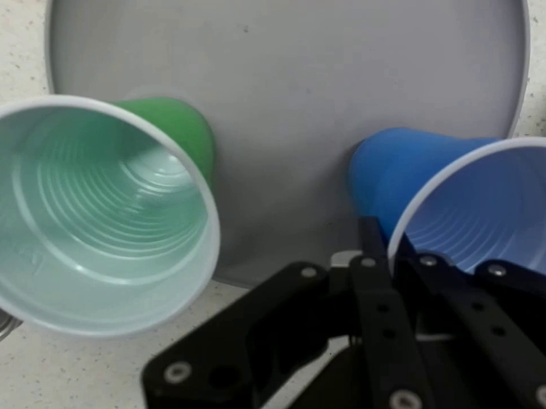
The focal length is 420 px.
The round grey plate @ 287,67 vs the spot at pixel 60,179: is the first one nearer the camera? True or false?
false
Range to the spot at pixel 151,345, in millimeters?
316
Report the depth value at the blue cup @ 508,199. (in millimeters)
190
